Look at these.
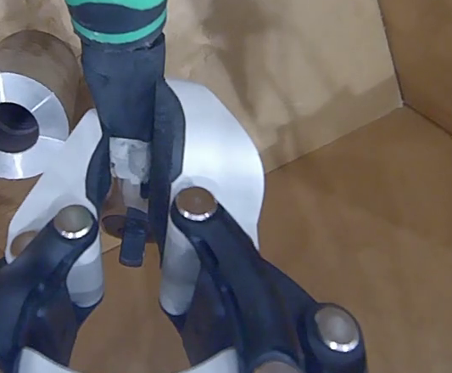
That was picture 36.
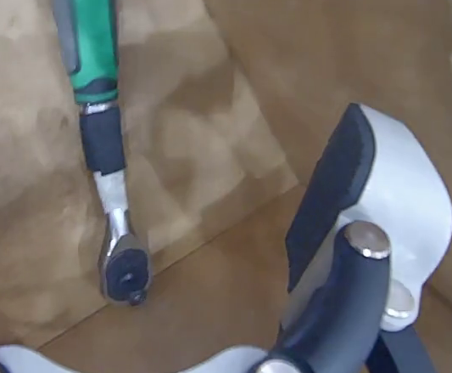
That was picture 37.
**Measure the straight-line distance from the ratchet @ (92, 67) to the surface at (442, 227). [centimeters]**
14.6

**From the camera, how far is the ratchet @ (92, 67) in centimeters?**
17.7

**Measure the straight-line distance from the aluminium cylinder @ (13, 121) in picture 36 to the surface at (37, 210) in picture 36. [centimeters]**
7.4

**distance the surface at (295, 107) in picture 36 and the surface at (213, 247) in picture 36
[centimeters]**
14.1

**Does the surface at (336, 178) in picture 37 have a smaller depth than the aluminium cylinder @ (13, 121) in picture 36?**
yes

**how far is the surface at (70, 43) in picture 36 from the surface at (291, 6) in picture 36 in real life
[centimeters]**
9.9

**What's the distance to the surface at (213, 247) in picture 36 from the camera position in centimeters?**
8.5

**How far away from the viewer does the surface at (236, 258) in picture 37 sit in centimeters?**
26.2

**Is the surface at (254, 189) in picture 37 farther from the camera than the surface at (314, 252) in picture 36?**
yes

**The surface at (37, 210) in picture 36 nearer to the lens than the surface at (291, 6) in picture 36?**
yes

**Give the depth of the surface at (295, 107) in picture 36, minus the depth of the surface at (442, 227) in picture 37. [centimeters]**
11.7

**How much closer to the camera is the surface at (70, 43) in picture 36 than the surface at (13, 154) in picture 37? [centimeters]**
4.7

